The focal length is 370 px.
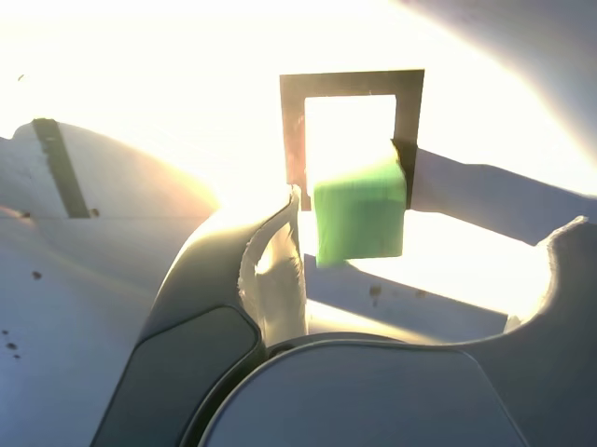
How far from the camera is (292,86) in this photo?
24.8 centimetres

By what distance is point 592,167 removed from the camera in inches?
10.23

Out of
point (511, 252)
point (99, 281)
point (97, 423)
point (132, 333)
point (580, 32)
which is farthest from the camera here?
point (97, 423)

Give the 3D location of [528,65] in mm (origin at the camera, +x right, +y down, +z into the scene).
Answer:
(150, -102, 232)

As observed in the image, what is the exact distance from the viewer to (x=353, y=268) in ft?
1.037

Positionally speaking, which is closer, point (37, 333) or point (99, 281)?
point (99, 281)

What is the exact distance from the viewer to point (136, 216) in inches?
12.06

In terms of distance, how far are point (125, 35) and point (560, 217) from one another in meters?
0.343

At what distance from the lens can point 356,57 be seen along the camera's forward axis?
0.237m

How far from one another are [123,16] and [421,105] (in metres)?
0.206

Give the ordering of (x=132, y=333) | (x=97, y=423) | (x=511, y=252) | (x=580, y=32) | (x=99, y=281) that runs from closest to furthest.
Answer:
(x=580, y=32)
(x=511, y=252)
(x=99, y=281)
(x=132, y=333)
(x=97, y=423)

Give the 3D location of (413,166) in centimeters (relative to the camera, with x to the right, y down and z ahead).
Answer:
(8.7, -4.3, 26.9)

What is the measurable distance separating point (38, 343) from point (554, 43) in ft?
1.738

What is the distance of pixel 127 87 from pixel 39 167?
0.351ft

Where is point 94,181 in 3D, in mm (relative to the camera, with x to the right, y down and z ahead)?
(-163, -35, 294)

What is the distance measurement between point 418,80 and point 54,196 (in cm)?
30.0

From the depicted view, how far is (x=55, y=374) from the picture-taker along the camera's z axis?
41.4 cm

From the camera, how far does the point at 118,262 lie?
0.331 meters

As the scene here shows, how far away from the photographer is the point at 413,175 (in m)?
0.272

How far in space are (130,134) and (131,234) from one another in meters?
0.089

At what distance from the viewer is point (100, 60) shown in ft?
0.820

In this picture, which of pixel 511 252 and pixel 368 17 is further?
pixel 511 252

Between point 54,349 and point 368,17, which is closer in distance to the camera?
point 368,17
